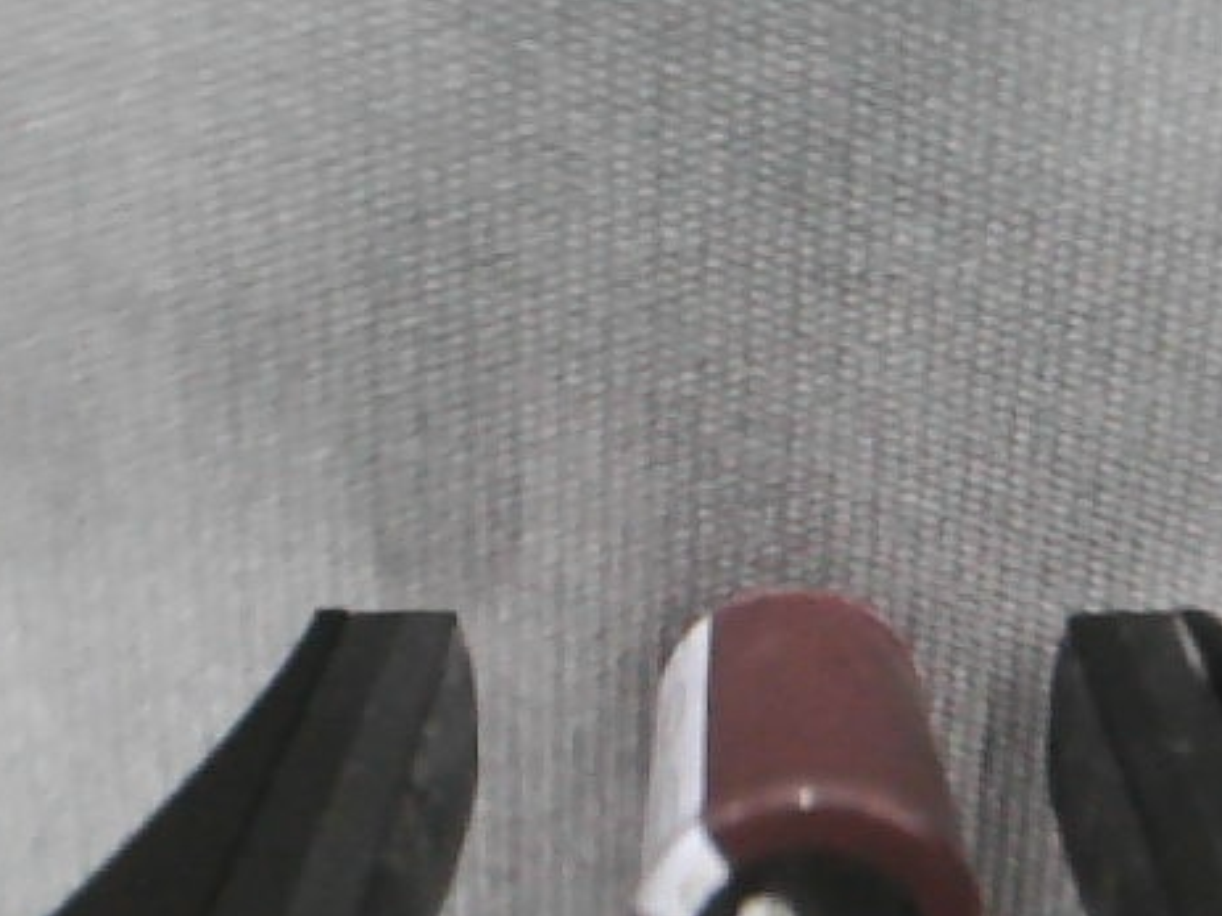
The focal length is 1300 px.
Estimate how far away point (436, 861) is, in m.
0.097
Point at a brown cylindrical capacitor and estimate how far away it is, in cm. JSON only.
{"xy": [814, 787], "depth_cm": 10.6}
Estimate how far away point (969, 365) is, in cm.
13.4
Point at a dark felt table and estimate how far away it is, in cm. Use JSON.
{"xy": [766, 154], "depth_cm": 12.8}
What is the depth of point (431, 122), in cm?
12.7
